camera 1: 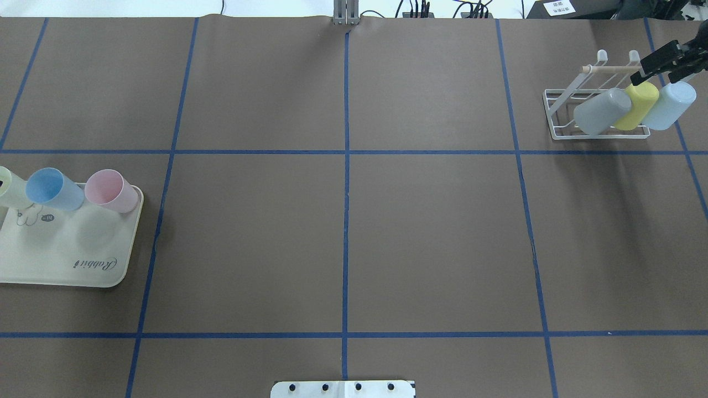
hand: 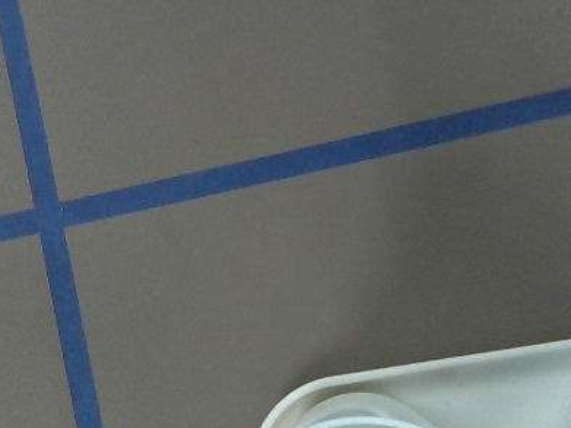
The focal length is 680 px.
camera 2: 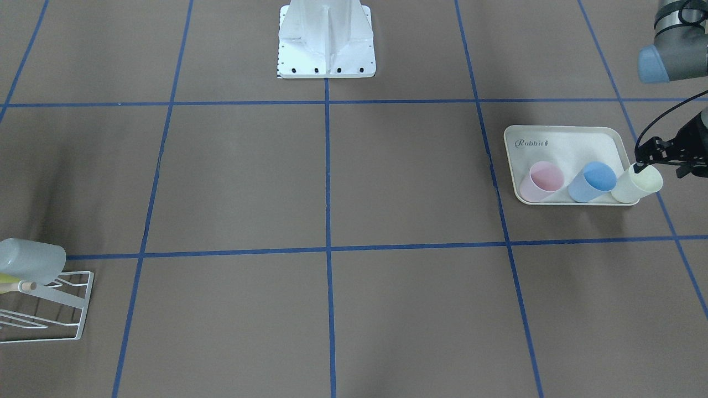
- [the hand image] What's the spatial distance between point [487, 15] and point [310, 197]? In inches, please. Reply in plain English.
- Roughly 3.7 inches in a straight line.
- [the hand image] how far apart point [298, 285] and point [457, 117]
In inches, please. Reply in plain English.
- My estimate is 3.4 inches.
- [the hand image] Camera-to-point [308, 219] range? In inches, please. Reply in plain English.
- That's 10.0 inches.
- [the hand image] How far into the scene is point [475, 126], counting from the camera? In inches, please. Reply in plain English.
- Somewhere near 9.9 inches.
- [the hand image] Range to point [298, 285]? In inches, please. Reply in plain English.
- 9.9 inches from the camera.
